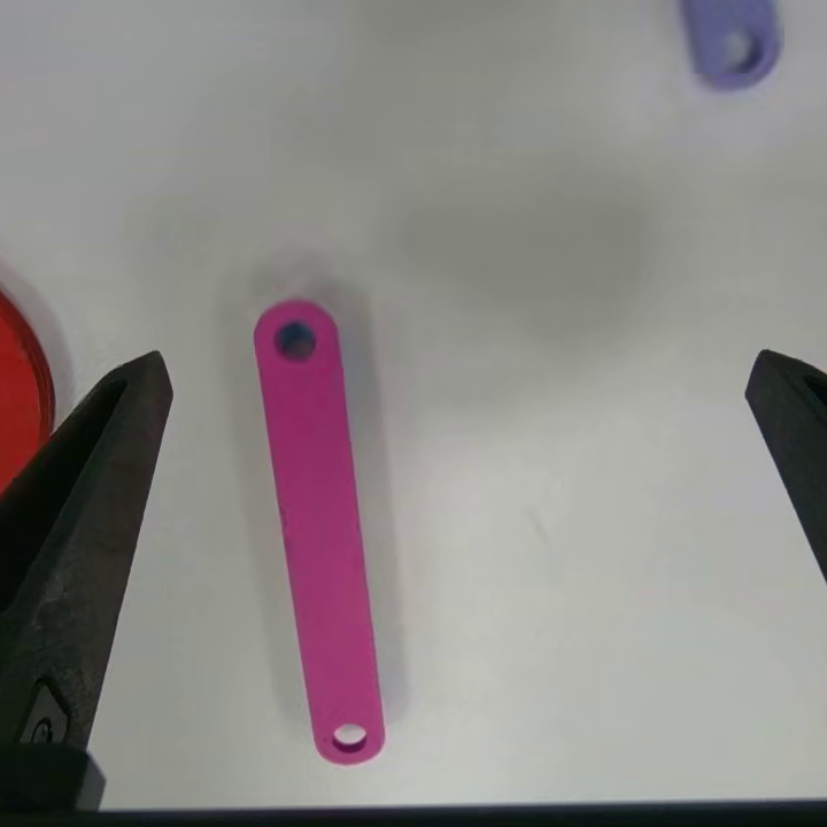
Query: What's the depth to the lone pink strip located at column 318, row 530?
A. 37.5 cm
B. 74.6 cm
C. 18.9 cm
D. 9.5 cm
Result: C
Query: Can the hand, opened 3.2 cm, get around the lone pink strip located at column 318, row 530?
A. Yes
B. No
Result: A
